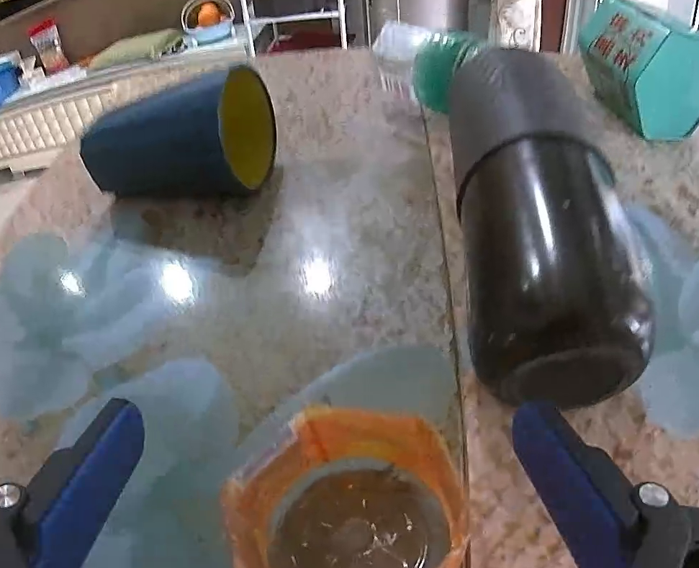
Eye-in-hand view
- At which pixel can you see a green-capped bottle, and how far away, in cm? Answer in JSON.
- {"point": [435, 66], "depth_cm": 26}
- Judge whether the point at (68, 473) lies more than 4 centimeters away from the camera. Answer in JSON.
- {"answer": true}
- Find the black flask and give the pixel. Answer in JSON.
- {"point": [536, 232]}
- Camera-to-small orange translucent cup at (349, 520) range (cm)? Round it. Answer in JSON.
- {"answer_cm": 14}
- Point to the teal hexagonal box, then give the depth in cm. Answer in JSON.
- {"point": [651, 73], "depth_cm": 24}
